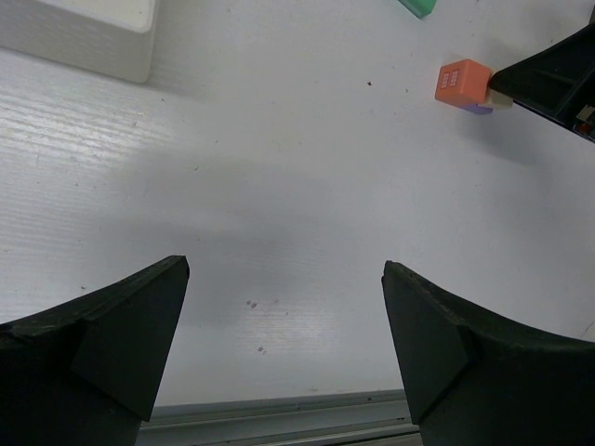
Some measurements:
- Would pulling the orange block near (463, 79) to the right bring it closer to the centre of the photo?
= no
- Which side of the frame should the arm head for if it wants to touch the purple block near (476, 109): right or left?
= right
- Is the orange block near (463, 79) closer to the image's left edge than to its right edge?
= no
